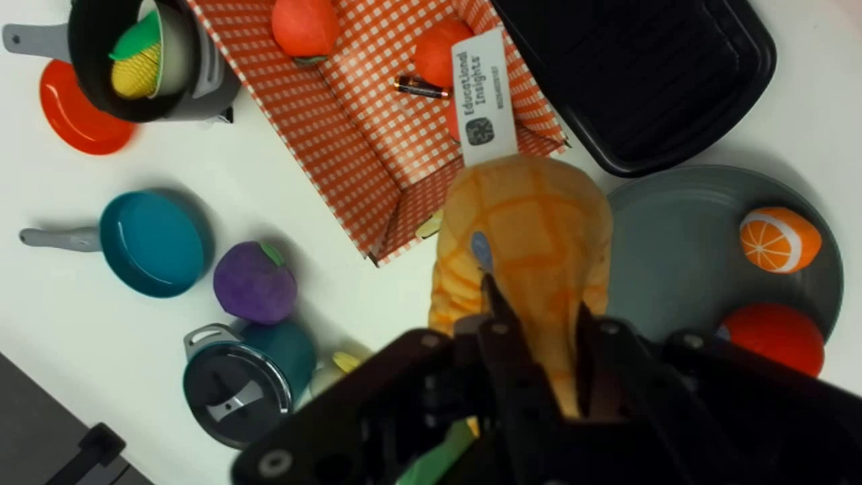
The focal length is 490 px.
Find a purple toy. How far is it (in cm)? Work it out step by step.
Position in the image: (256, 283)
Opposite edges: (229, 250), (279, 322)
Size in pixels = sqrt((279 - 229)^2 + (322 - 250)^2) = 88 px
Real size: about 8.6 cm
Distance = focal length * real size / size in pixels = 490 * 8.6 / 88 = 47.9 cm
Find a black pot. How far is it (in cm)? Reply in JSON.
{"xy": [93, 67], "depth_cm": 40.6}
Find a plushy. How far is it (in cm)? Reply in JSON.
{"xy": [525, 208], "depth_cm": 16.4}
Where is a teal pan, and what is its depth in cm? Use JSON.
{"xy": [155, 246], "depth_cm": 52.4}
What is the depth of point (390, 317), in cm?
52.6
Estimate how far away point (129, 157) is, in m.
0.502
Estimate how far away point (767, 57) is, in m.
0.378
